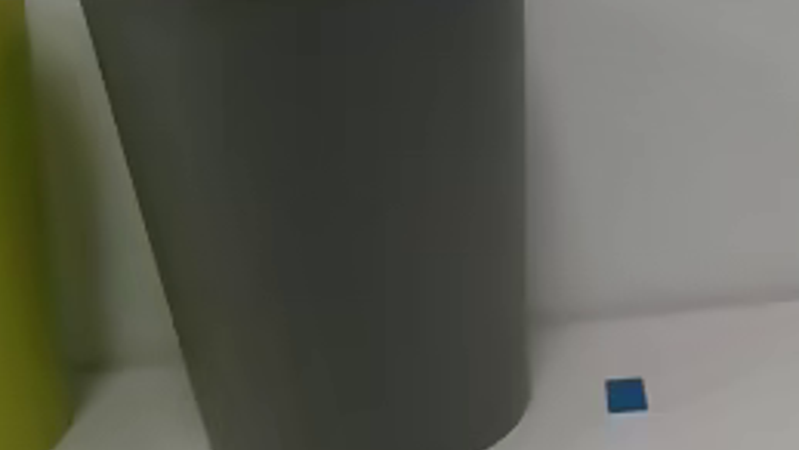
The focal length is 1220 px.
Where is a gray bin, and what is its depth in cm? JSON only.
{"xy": [334, 198], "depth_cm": 48.5}
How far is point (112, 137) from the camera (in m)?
0.658
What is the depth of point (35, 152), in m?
0.583
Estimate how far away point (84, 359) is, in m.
0.693
